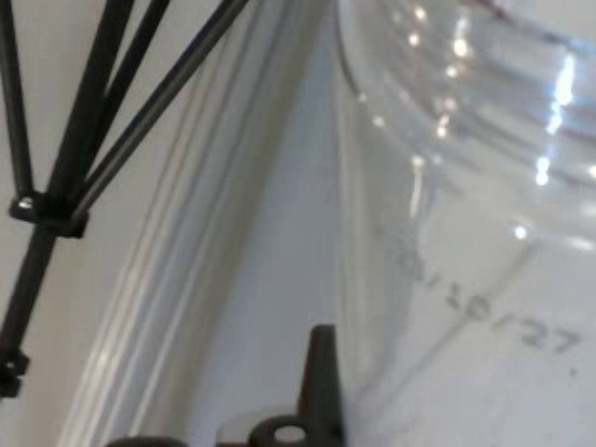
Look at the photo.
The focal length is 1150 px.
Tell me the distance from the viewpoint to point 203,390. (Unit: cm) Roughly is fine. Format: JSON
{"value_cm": 117}
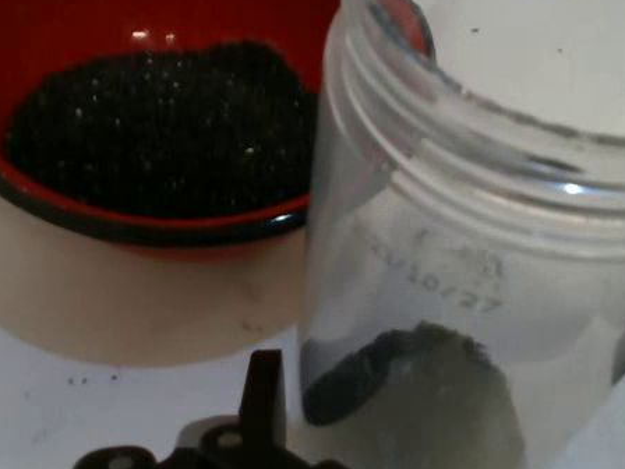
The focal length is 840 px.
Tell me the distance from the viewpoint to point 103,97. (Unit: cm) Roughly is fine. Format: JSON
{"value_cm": 26}
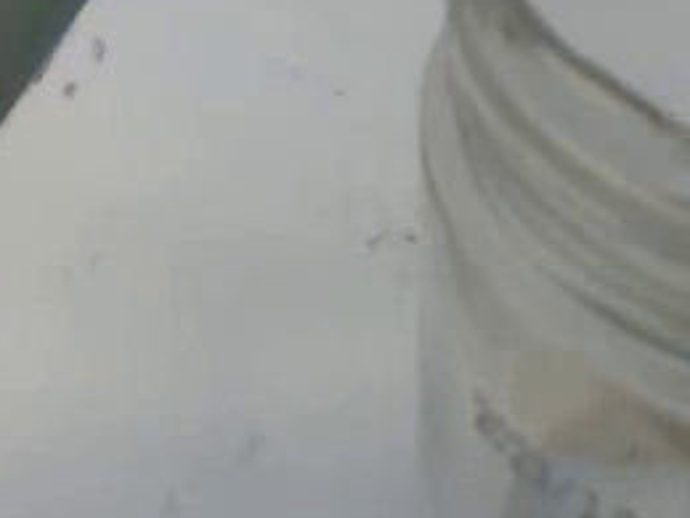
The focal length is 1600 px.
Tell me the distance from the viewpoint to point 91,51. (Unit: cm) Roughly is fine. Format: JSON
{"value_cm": 39}
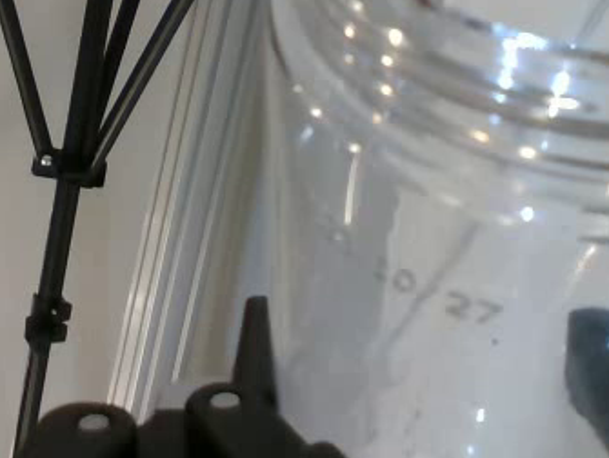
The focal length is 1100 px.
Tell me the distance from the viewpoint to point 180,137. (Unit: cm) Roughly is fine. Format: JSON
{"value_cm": 115}
